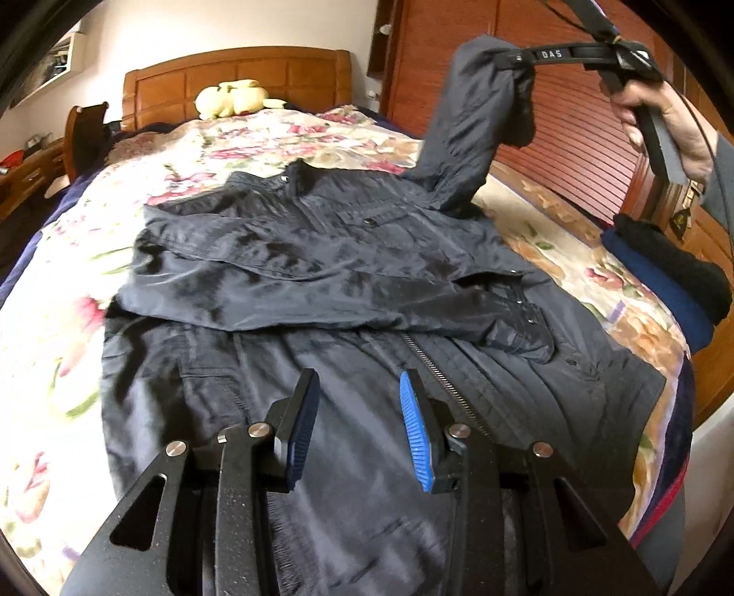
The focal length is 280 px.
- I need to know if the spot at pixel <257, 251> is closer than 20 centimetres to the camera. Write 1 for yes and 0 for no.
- 0
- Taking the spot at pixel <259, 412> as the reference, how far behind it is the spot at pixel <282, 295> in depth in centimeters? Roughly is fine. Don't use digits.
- nine centimetres
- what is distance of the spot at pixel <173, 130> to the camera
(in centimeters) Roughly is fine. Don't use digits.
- ninety-five centimetres
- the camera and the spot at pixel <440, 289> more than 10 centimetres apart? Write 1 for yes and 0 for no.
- 1
